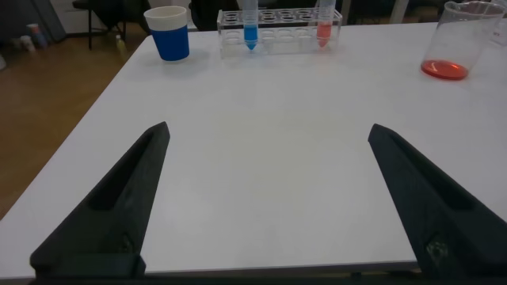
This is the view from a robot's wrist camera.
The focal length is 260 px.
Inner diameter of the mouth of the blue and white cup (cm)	6.7
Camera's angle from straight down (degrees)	47
